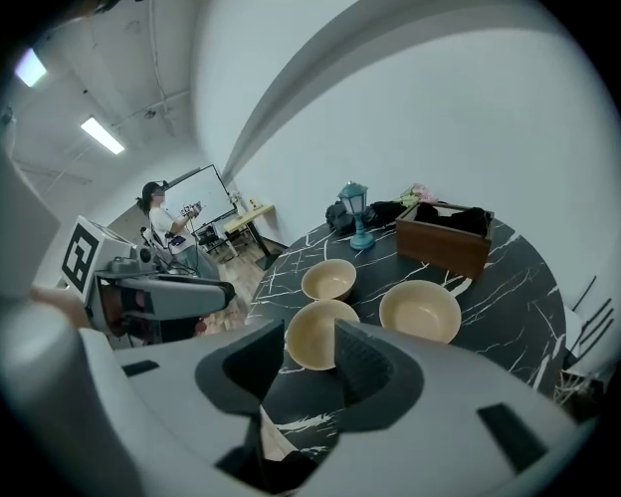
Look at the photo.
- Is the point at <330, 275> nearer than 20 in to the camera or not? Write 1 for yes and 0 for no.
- 1
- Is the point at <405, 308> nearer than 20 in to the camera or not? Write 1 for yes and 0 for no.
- 1
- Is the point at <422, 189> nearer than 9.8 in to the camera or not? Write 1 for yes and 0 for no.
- 0
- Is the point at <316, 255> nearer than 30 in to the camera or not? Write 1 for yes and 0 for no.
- 1
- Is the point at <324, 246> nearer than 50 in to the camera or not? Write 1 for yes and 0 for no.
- 1
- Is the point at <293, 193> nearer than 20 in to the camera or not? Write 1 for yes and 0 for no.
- 0
